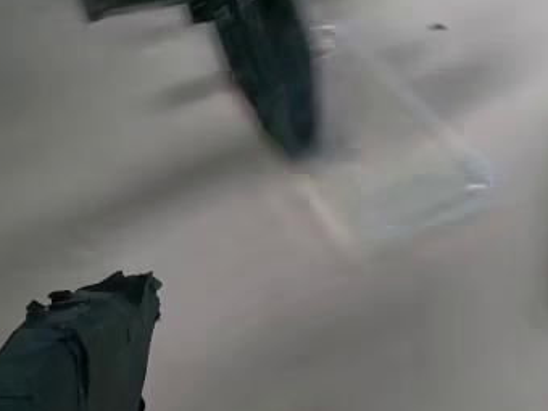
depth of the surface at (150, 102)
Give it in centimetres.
27.1cm

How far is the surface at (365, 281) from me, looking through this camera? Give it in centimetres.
21.6cm

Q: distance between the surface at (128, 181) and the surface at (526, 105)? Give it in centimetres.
16.7cm

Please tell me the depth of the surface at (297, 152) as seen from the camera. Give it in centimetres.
24.9cm

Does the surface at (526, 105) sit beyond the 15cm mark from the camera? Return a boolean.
true

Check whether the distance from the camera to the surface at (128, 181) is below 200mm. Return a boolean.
false

